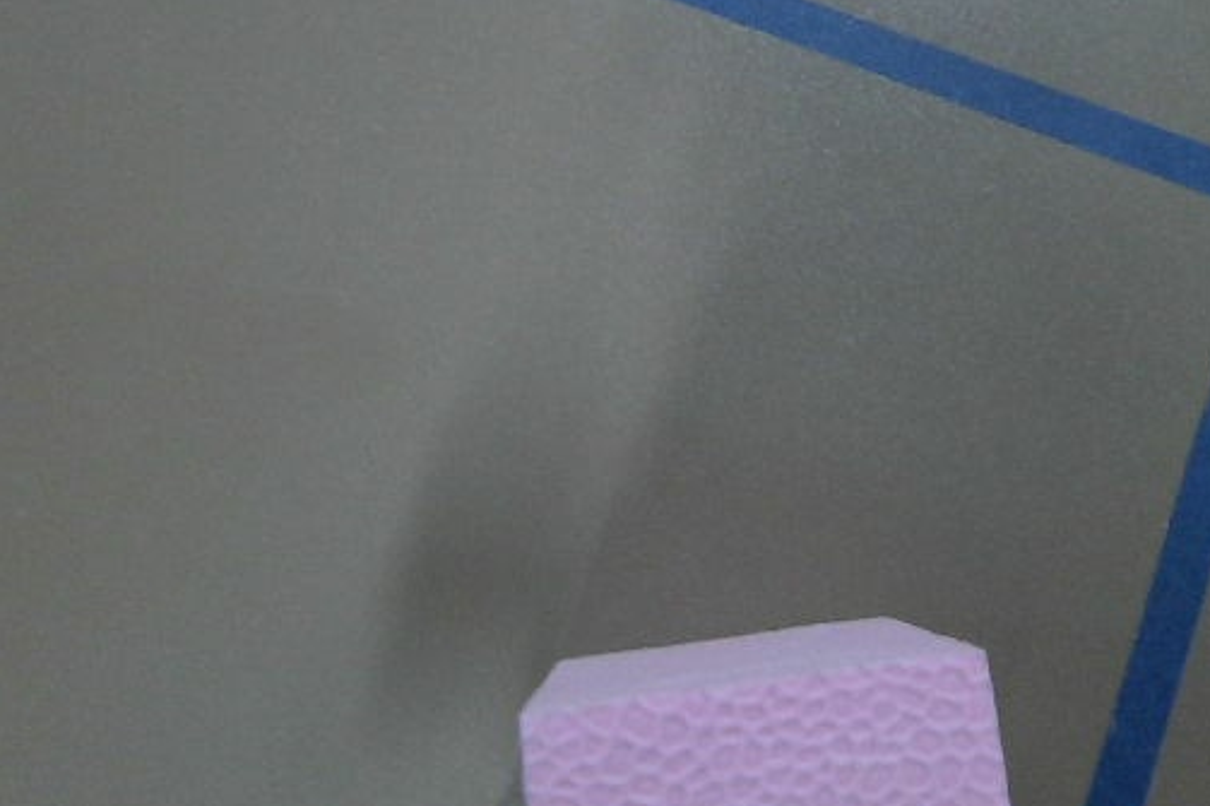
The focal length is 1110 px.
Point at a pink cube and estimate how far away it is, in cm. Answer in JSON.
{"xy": [770, 766], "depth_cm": 14.1}
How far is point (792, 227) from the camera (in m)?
0.220
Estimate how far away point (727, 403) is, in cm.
21.3
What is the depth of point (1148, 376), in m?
0.216
